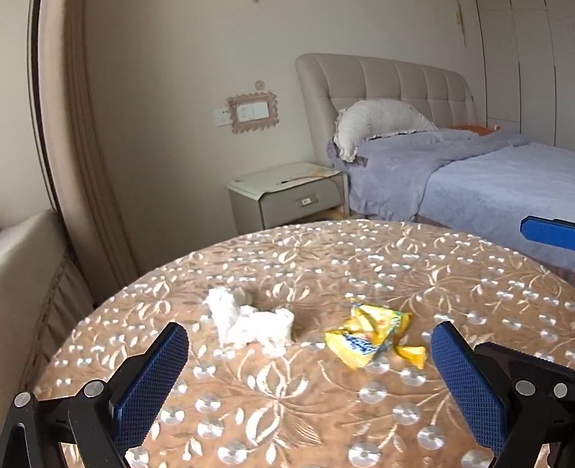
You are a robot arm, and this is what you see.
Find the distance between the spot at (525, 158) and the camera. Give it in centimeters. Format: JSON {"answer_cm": 120.4}
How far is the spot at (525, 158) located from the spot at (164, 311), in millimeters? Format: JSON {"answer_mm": 1768}
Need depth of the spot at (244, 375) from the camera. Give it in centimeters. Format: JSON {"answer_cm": 27.9}
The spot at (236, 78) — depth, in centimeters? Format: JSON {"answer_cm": 134.5}
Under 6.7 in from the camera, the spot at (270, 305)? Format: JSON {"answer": false}
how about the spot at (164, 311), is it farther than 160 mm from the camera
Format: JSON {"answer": true}
